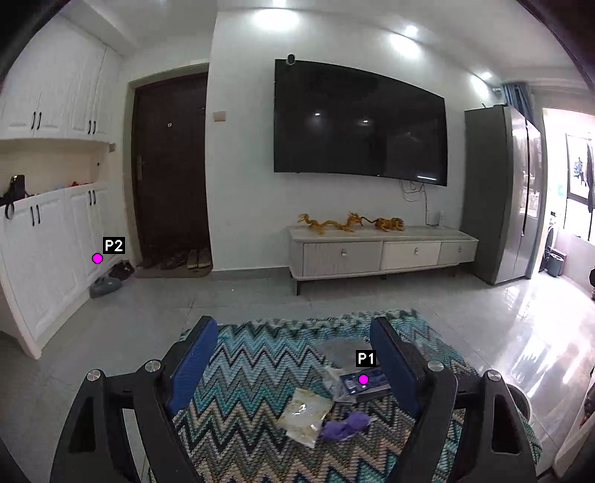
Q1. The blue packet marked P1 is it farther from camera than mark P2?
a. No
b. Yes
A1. a

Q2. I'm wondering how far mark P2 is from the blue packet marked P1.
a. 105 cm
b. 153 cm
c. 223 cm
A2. c

